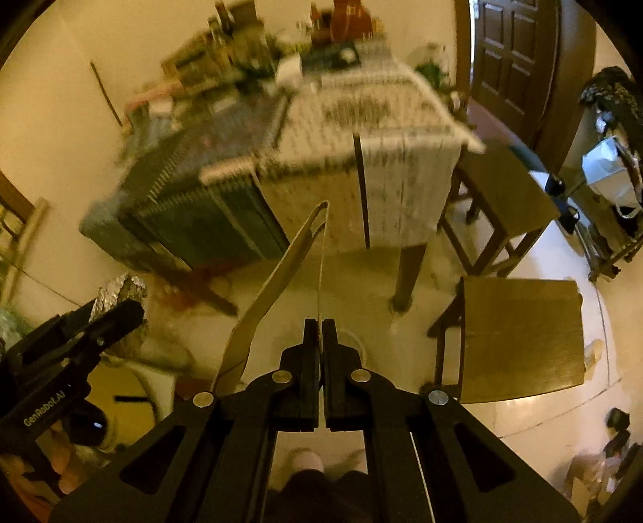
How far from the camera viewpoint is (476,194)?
53.5cm

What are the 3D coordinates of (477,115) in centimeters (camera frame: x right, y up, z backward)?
(126.5, 116.9, -133.8)

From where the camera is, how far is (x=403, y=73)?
0.36 meters

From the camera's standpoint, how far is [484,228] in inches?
36.71

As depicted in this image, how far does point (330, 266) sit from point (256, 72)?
78.9 cm

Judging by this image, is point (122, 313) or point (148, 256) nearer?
point (122, 313)

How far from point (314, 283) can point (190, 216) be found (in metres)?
0.70

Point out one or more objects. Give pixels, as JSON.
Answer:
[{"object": "flat cardboard package", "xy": [277, 281]}]

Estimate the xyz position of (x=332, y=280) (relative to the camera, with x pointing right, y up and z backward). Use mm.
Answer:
(76, -58, -1002)

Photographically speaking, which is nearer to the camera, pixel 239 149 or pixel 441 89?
pixel 239 149

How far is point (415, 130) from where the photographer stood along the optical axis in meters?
0.25

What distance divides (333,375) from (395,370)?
82.5 centimetres

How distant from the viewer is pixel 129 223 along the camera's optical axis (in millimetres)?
370

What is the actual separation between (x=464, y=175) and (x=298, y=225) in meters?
0.51

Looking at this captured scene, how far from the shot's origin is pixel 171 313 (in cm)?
105.2

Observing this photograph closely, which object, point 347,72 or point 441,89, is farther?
point 441,89

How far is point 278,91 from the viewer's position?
1.269 feet

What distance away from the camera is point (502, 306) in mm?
384
